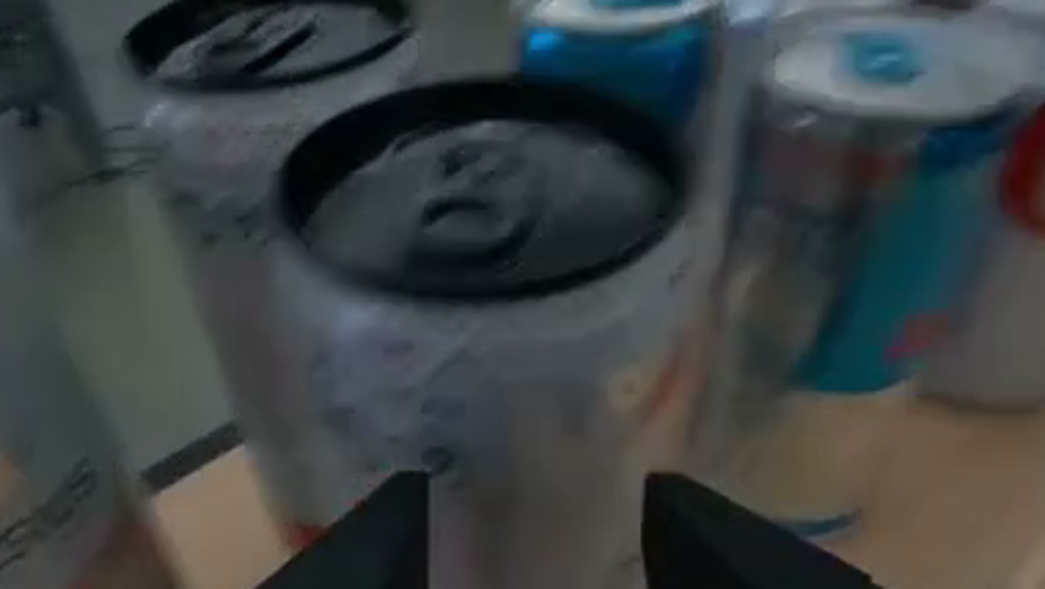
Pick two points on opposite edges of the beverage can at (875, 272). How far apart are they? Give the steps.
Real span ~ 4.9 cm
Edges: (733, 231), (955, 296)
Span in pixels = sqrt((955 - 733)**2 + (296 - 231)**2) = 231 px
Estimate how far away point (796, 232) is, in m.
0.182
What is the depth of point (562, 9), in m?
0.212
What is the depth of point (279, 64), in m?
0.151
